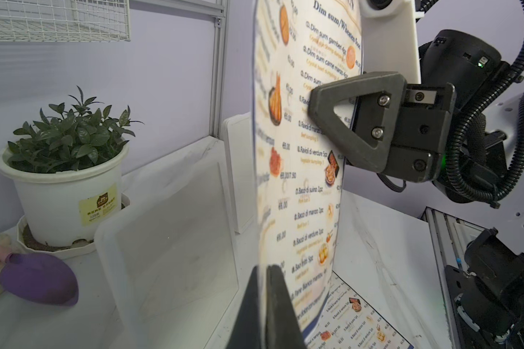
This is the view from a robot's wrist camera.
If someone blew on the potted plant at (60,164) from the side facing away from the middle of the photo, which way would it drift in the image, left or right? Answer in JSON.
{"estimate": "right"}

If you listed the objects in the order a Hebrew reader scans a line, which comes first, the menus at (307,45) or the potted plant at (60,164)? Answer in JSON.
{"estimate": "the menus"}

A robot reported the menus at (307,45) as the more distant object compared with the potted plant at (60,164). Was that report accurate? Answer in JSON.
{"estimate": "no"}

